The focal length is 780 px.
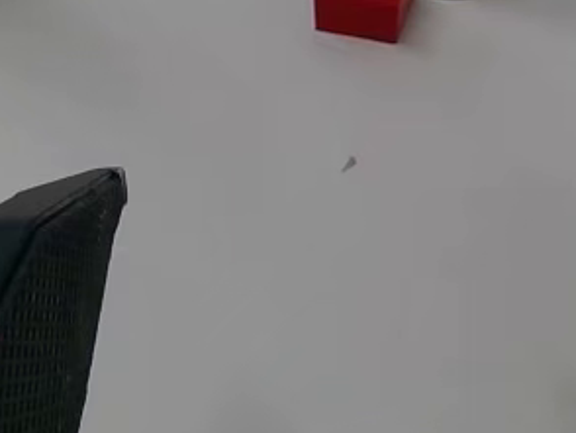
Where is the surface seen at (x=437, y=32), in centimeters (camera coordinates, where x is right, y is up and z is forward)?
(5.4, 6.7, 27.3)

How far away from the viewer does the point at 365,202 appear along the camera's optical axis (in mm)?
229

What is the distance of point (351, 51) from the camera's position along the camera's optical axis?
27.0 centimetres

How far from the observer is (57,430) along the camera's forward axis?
3.13 inches

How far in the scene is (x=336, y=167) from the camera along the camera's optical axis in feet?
0.781

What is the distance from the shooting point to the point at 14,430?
6.9cm

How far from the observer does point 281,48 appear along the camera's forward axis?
27.3cm

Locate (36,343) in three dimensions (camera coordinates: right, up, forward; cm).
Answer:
(-2.3, -1.2, 7.3)

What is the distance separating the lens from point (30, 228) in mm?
77

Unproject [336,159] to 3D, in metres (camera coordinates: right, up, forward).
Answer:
(0.015, 0.018, 0.240)

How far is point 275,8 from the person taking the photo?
0.940 ft

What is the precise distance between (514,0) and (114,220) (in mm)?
222

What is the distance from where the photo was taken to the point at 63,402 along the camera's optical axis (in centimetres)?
8.1
